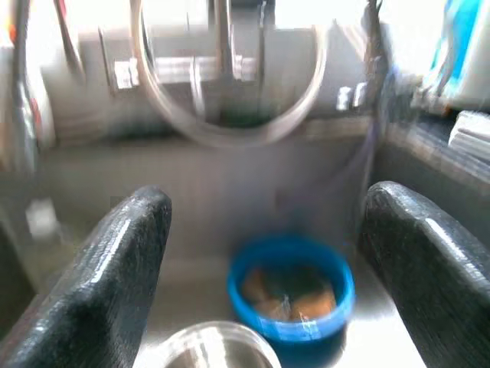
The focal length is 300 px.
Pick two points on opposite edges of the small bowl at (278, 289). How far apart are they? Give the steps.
Actual size ≈ 16.0 cm
Edges: (227, 289), (354, 289)
Apparent size = 354 - 227 = 127 px
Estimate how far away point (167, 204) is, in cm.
9.7
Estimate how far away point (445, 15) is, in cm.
27.0
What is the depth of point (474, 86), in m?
0.33
